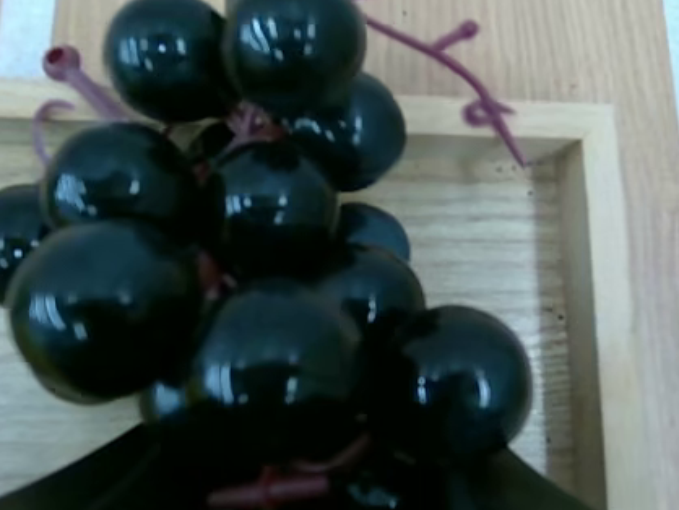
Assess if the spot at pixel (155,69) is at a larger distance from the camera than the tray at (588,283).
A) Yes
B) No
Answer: B
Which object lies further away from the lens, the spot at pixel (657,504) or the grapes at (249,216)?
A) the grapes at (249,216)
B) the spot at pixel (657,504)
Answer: B
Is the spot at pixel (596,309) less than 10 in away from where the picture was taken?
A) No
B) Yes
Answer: B
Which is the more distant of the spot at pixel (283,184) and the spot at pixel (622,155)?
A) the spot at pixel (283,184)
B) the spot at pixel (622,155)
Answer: B
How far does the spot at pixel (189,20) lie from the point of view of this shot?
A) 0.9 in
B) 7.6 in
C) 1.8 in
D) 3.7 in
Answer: D
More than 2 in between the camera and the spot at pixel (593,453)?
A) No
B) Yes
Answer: B
